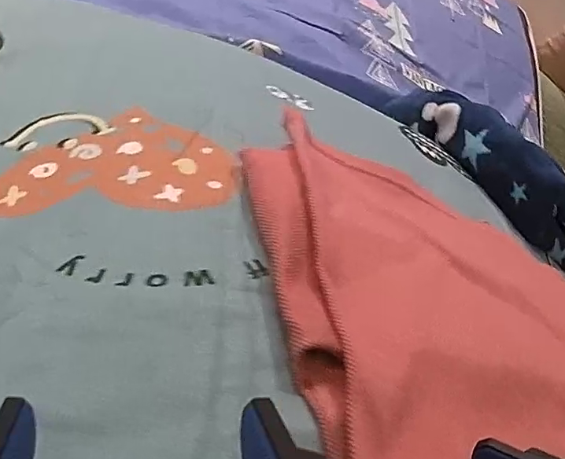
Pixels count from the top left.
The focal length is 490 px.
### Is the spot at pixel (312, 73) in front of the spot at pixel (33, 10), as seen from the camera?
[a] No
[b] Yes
[a]

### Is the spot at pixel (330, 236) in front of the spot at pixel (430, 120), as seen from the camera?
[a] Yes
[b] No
[a]

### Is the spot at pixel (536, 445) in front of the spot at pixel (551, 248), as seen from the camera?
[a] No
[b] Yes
[b]

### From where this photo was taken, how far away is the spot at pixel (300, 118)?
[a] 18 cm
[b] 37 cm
[b]

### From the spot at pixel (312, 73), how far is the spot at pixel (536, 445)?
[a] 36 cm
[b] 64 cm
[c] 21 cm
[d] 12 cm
[b]

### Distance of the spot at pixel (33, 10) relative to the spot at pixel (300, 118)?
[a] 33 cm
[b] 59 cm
[a]

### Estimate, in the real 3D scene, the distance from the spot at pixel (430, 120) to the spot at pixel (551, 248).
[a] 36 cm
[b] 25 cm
[b]

